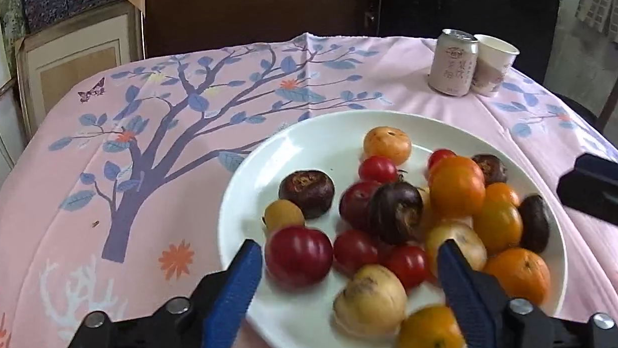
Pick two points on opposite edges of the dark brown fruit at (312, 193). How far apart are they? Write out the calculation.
Real size ≈ 3.9 cm
Edges: (288, 175), (329, 206)
Size in the image = √((329 − 288)² + (206 − 175)²) = 51 px
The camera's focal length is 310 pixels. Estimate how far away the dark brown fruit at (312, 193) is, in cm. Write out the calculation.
Depth = focal length × real size ÷ size in the image = 310 × 3.9 ÷ 51 = 23.7 cm
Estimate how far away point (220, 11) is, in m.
0.92
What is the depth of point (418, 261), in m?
0.18
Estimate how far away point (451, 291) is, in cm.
9.9
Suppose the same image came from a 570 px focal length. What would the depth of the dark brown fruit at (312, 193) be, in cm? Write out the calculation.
Depth = focal length × real size ÷ size in the image = 570 × 3.9 ÷ 51 = 43.6 cm
